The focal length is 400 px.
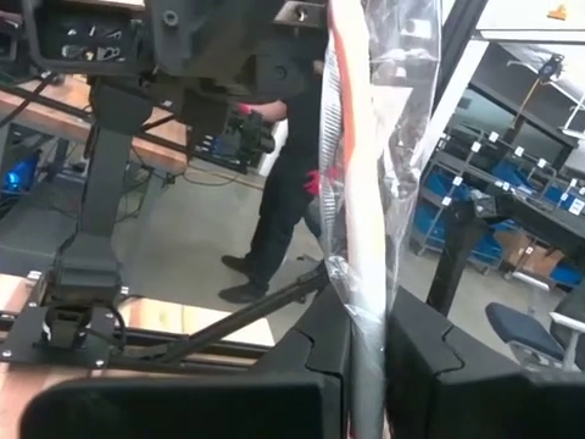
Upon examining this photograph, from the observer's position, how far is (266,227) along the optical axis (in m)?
2.353

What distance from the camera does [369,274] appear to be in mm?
83

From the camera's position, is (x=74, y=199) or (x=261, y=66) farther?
(x=74, y=199)

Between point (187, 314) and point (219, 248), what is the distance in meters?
2.186

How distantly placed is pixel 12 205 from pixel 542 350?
3.087 m

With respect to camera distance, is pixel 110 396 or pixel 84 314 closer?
pixel 110 396

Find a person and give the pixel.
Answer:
[288,159]

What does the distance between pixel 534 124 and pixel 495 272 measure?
207.1 centimetres

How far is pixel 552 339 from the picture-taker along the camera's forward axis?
242.7 centimetres

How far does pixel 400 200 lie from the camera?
0.088 metres

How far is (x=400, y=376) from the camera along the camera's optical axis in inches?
2.80

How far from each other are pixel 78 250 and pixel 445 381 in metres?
0.549

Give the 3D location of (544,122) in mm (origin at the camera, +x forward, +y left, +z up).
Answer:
(5078, -3426, 1322)

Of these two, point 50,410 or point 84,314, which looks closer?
point 50,410

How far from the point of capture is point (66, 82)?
6.974 feet

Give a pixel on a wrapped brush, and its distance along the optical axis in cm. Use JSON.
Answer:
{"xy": [354, 183], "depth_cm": 8.6}

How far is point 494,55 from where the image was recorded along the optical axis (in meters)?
4.889

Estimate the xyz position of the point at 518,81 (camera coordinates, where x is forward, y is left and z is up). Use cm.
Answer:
(500.0, -301.0, 184.5)

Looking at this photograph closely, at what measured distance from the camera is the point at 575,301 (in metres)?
2.294
